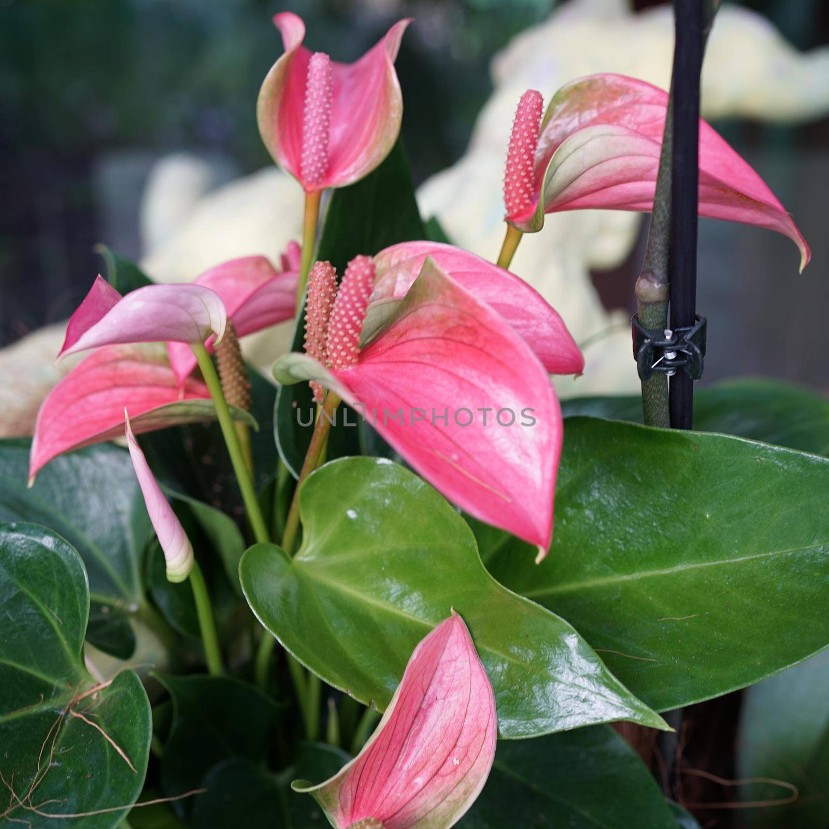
Of the two, the surface at 202,703 and the pink anthurium flower seen at 621,158, the farther is the surface at 202,703.
The distance from the camera to the black plastic plant clip is 31 centimetres.
Between the glossy green leaf seen at 415,590 and the surface at 211,472, the nearer to the camera turns out to be the glossy green leaf seen at 415,590.
The distance from the camera to the surface at 341,603 is 34 centimetres.
